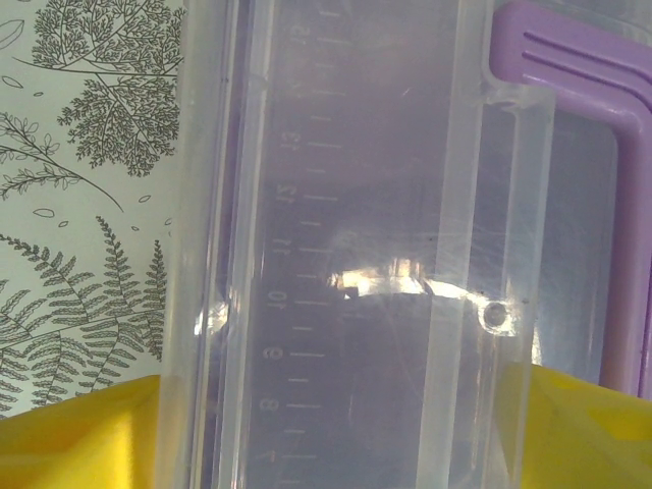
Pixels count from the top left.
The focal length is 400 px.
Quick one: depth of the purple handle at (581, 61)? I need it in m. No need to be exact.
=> Around 0.19 metres
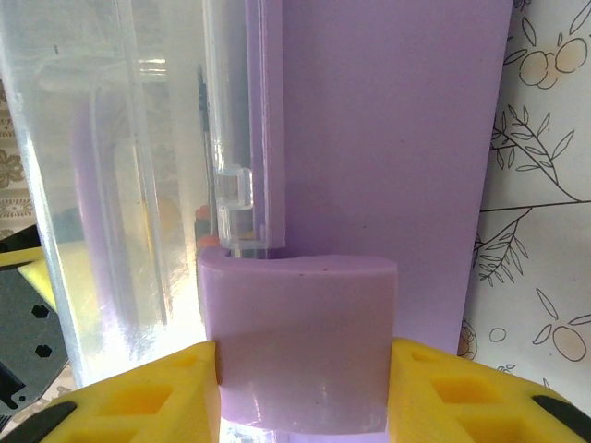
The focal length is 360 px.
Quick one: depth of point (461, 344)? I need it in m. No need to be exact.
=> Around 0.14 metres
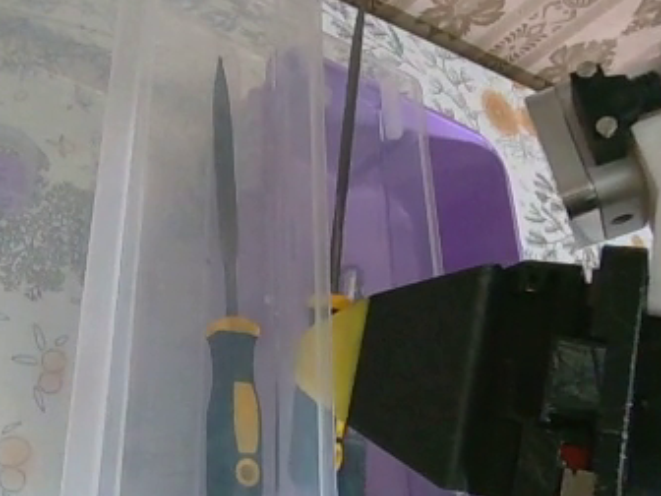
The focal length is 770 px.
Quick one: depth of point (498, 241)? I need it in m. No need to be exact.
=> Around 0.41 metres
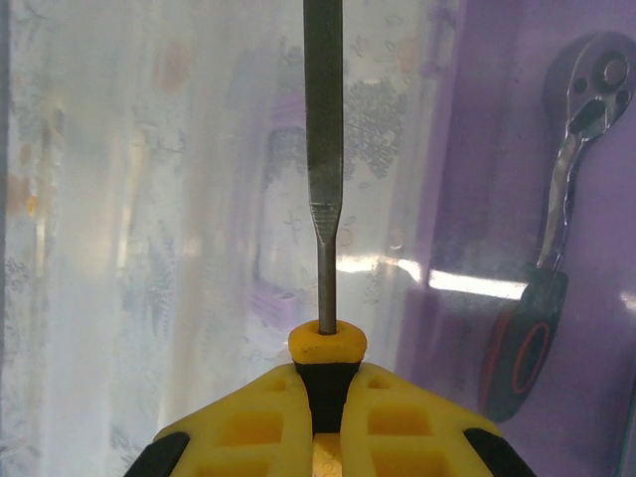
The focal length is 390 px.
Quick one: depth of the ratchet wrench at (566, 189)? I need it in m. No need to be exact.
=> Around 0.15 metres
